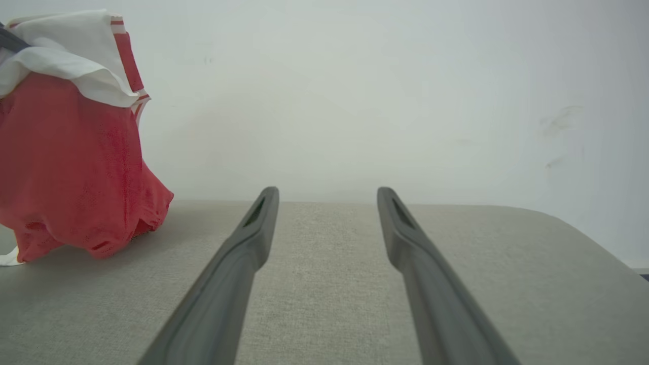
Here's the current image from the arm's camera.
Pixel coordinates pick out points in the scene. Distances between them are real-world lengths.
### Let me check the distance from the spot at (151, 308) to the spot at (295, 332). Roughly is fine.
0.15 m

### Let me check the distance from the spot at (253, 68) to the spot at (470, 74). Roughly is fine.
0.43 m

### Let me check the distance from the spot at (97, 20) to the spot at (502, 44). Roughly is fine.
0.60 m

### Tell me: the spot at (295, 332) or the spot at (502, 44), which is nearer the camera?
the spot at (295, 332)

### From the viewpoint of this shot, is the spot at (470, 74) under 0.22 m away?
no

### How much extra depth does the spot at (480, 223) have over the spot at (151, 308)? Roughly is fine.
0.13 m

